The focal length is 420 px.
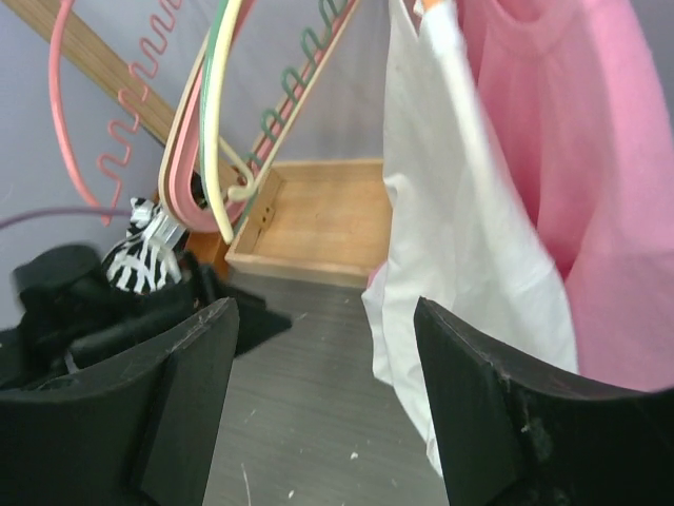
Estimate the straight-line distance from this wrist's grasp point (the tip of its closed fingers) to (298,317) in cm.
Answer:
58.2

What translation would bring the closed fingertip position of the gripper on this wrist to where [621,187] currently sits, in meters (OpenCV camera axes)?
(0.148, -0.053, 0.056)

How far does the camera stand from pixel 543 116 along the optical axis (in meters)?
0.274

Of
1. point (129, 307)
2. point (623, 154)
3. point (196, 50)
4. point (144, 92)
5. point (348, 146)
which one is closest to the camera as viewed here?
point (623, 154)

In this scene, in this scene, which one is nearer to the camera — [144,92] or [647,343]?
[647,343]

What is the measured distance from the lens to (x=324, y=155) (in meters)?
0.885

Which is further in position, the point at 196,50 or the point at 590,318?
the point at 196,50

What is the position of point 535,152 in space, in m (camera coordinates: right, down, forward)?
(0.161, -0.083, 0.324)

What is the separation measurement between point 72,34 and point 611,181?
0.566 metres

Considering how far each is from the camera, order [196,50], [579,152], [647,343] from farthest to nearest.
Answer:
[196,50]
[647,343]
[579,152]

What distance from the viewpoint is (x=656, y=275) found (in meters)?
0.222

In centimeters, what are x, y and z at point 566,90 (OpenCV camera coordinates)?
(13.3, -9.5, 23.2)

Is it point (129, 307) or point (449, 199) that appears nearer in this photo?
point (129, 307)

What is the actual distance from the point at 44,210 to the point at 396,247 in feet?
2.271

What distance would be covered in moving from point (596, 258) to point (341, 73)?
0.552m

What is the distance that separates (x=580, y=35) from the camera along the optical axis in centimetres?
20.1

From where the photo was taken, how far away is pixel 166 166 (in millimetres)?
316

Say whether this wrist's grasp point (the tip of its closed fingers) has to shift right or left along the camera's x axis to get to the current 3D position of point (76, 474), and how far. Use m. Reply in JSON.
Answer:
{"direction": "left", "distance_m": 0.036}

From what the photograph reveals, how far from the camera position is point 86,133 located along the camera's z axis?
85.0 centimetres

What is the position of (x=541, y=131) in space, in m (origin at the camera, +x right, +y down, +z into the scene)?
(0.150, -0.090, 0.292)

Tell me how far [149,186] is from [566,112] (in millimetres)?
950

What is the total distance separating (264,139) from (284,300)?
1.361 feet

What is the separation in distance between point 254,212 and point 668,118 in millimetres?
690

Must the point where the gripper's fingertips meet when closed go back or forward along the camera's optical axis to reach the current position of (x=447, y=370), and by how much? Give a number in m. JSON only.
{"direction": "back", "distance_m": 0.038}

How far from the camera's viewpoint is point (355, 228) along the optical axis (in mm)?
761

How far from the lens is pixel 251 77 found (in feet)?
2.458

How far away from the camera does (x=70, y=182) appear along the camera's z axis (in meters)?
0.830
